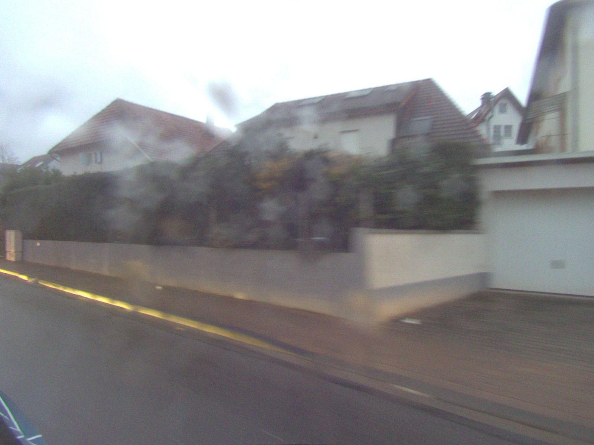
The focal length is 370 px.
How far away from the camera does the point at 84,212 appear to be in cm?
1200

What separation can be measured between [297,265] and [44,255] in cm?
1354

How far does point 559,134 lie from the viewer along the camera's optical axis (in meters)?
16.6

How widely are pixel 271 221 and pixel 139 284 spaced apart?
442 centimetres

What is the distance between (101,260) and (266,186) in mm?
7256

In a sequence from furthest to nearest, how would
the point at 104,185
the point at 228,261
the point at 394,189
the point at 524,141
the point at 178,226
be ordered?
the point at 524,141, the point at 104,185, the point at 178,226, the point at 228,261, the point at 394,189

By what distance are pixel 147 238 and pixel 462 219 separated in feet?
25.0

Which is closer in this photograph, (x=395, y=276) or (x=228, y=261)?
(x=395, y=276)

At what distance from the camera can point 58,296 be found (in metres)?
8.46

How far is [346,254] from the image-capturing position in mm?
5674

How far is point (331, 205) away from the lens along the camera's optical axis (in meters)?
6.51

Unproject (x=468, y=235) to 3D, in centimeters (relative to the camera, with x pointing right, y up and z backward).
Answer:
(339, -25, -730)

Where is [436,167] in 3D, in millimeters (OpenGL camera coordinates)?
(2408, 933, -6378)

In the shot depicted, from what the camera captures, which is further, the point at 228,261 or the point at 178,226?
the point at 178,226

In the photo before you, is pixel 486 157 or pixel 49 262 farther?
pixel 49 262

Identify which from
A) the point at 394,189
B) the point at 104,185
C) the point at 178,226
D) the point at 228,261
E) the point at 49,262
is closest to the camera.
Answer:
the point at 394,189

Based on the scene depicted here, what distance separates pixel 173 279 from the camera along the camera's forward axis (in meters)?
8.82

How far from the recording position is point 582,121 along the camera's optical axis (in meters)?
13.9

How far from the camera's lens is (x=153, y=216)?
944 centimetres

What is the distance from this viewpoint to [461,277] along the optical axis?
23.2ft

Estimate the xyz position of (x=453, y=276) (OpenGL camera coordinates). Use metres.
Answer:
(2.90, -0.97, -6.86)

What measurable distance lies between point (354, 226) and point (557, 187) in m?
4.62

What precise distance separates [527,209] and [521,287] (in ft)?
5.21
